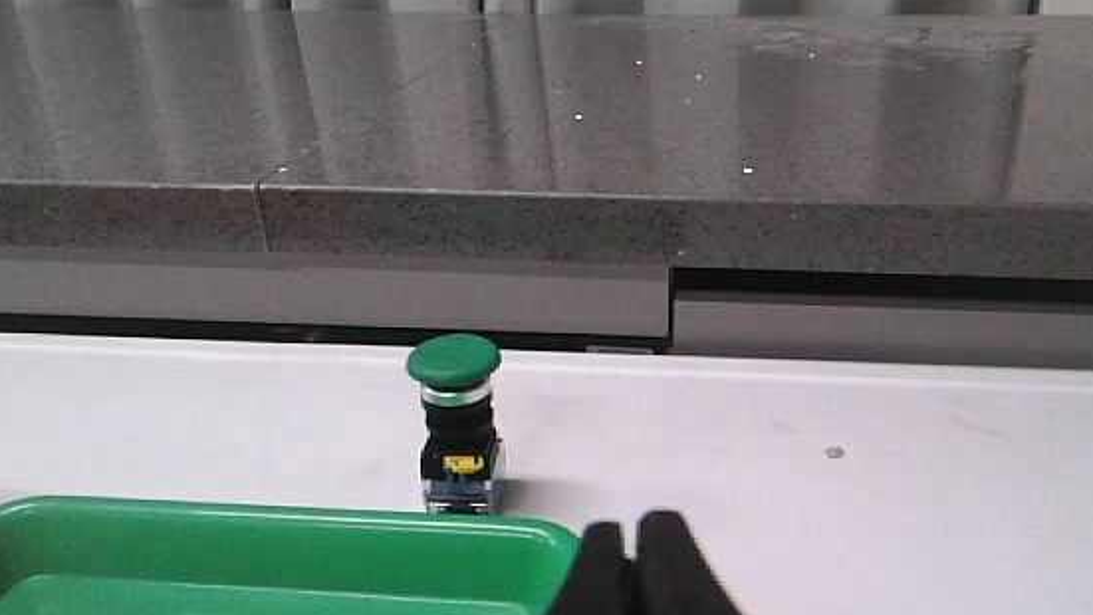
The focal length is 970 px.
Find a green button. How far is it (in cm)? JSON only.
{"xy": [447, 362], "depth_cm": 39.6}
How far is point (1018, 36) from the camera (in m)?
0.904
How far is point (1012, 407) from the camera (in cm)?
50.5
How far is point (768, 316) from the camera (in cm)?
54.9
